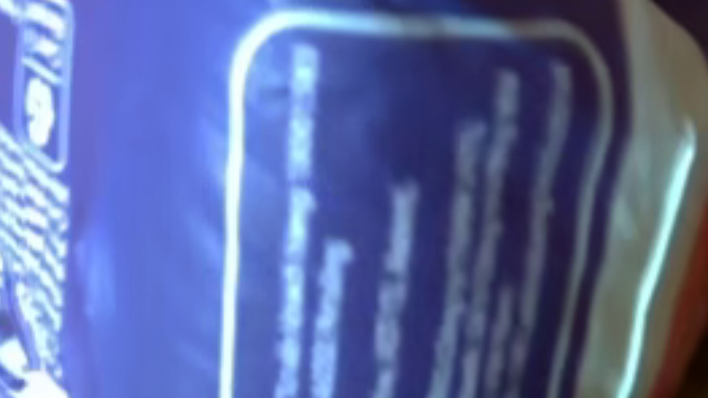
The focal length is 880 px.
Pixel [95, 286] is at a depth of 0.07 m.
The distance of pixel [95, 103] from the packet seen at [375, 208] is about 0.03 m.
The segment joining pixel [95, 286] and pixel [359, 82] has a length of 0.03 m.
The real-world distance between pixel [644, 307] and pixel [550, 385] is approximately 0.01 m.
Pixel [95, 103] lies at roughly 0.07 m from the camera.
